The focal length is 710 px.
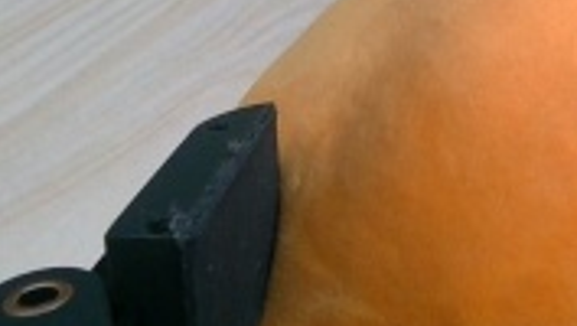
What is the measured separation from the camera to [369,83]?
0.287 feet

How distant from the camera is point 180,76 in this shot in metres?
0.216

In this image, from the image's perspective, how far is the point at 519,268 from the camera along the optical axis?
0.076 metres

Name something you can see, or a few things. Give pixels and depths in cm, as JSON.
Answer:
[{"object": "orange plush", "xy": [519, 255], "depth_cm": 7.6}]

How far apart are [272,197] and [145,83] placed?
0.431ft

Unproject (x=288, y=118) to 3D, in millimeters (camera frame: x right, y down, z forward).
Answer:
(0, -6, 97)

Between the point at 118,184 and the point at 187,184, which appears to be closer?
the point at 187,184

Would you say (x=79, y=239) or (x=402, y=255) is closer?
(x=402, y=255)

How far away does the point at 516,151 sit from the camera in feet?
0.254

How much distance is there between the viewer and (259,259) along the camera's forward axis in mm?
89

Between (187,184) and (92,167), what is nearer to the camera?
(187,184)

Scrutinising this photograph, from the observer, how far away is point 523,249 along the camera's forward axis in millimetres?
76

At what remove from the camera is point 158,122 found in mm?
206

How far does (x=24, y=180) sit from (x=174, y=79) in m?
0.048

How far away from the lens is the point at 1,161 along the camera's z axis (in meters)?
0.199

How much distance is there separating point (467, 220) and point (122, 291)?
1.43 inches

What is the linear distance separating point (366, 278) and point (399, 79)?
2.4cm

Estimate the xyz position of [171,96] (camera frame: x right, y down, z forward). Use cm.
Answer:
(-3.2, -1.9, 21.1)
